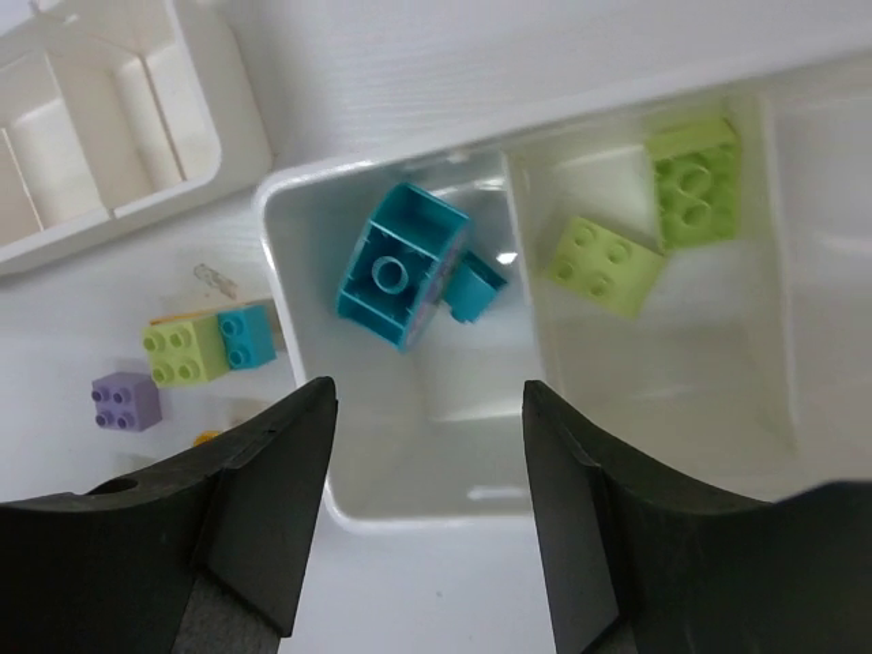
The separation between the fingertips and the teal bricks located at (402, 266) measures 7 centimetres.
